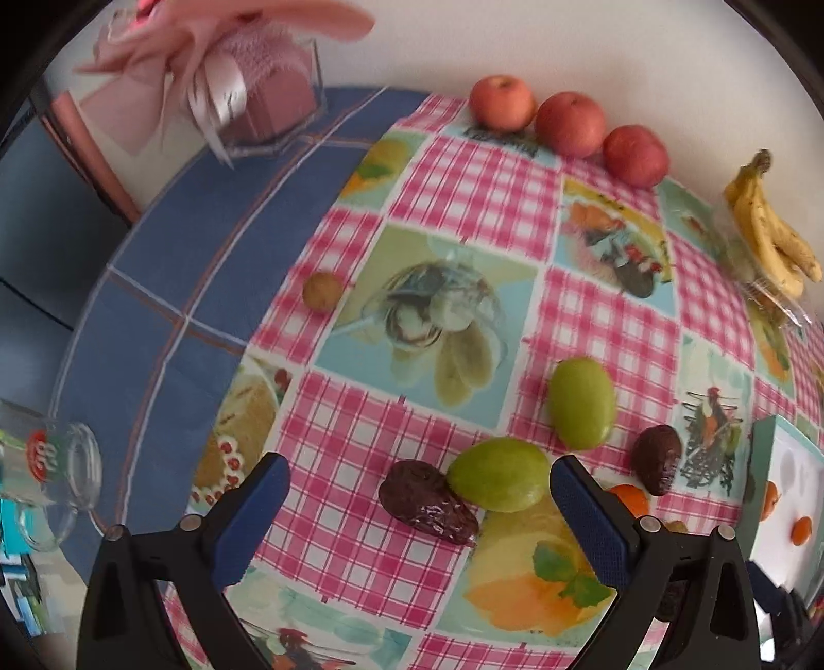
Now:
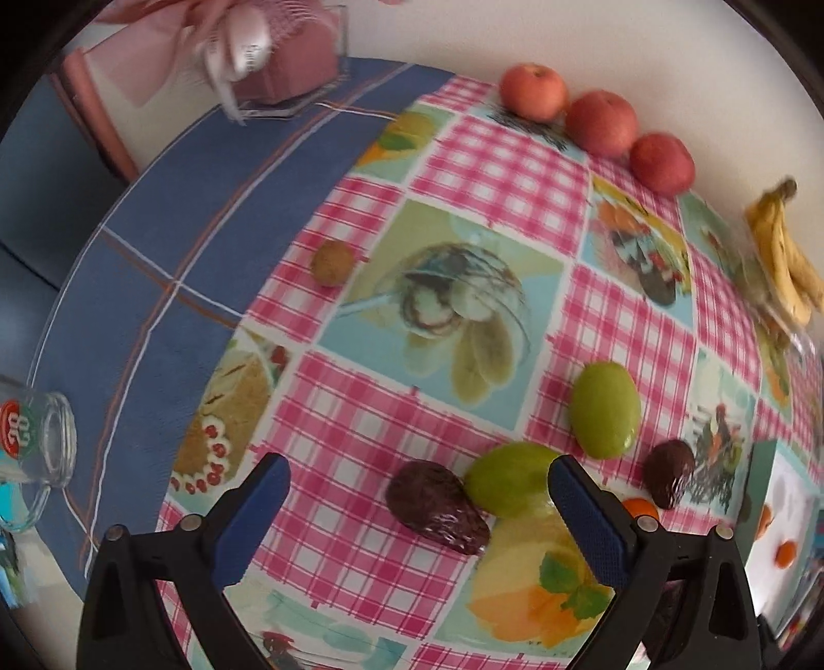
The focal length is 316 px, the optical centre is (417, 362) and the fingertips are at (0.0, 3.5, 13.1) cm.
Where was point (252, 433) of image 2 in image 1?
[262, 447]
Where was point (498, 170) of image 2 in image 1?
[470, 186]
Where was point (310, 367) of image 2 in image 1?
[309, 385]
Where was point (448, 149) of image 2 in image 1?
[422, 171]
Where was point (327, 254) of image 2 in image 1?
[317, 283]
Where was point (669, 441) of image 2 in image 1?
[655, 427]
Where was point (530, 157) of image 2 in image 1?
[500, 169]
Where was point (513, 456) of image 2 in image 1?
[497, 452]
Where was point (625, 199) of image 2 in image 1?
[599, 197]
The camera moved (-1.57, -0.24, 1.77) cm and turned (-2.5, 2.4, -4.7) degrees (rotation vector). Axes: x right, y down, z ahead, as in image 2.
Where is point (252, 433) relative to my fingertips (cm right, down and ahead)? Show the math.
Match in image 1: (262, 447)
Lens distortion: large, but it mostly cancels out here
Corrected for the turn = (262, 447) rotated by (2.5, -2.4, 4.7) degrees = (241, 420)
Disparity in y = 420 - 433 = -13 px
Pixels from centre = 420 - 362 = 58 px
Depth = (focal length * move down - pixels from centre * move ahead) / disparity = (316 * (-0.24) - 58 * 1.77) / (-13) = (-75.84 - 102.66) / (-13) = -178.5 / (-13) = 13.7 cm
Right of the camera ~ -8.0 cm
Down from the camera ~ 3.5 cm
Offset = (right, down, depth) - fingertips = (-8.0, 3.5, 13.7) - (0.0, 3.5, 13.1) = (-8.0, 0.0, 0.6) cm
Would closing now pinch that exact spot? no
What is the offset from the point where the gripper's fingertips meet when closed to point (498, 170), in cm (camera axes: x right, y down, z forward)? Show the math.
Match in image 1: (470, 186)
Lens distortion: too large to triangulate
Estimated depth ~ 19.9 cm
Right of the camera ~ 6.1 cm
Down from the camera ~ -14.3 cm
Offset = (right, down, depth) - fingertips = (6.1, -14.3, 19.9) - (0.0, 3.5, 13.1) = (6.1, -17.8, 6.8) cm
Would closing now pinch that exact spot? no
